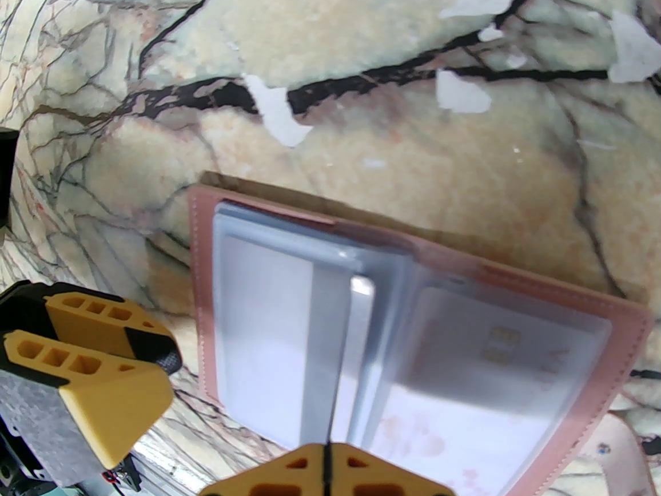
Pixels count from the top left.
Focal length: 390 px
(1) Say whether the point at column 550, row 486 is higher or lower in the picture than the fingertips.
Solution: Lower.
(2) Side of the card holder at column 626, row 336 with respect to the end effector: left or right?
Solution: Right.
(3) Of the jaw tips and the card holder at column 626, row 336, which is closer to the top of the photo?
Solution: The card holder at column 626, row 336.
